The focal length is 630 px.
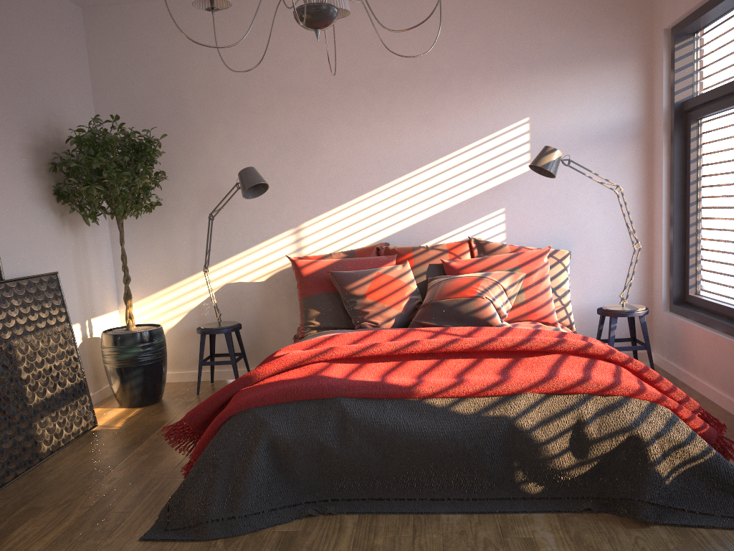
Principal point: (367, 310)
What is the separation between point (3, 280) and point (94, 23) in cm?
234

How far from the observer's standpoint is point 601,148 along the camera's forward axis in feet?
15.2

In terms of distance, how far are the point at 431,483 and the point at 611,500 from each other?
71 cm

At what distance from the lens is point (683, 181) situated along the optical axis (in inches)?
172

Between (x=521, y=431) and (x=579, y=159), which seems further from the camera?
(x=579, y=159)

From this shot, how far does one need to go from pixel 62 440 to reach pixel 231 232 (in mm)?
1969

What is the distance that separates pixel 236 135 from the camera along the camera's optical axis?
4828 millimetres

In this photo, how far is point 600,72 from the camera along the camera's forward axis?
14.9ft

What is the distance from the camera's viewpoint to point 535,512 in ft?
8.45

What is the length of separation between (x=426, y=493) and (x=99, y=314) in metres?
3.20

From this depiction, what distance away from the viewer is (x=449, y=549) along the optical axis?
234 centimetres

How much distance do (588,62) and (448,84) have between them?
100cm

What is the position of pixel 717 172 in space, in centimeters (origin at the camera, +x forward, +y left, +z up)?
(401, -221, 87)

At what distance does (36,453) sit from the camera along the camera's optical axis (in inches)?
138

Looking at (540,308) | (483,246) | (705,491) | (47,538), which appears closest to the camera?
(705,491)

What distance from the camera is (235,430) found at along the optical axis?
2744 mm

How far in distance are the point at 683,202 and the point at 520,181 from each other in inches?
44.2

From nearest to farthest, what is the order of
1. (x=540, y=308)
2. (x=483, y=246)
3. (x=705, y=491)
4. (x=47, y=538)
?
1. (x=705, y=491)
2. (x=47, y=538)
3. (x=540, y=308)
4. (x=483, y=246)

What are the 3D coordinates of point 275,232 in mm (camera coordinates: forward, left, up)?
(4916, 708, 606)

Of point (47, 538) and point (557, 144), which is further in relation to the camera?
point (557, 144)

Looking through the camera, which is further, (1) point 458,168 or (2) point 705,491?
(1) point 458,168

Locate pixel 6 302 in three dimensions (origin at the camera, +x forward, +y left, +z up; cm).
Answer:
(347, 198, 4)

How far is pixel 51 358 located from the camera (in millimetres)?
3782
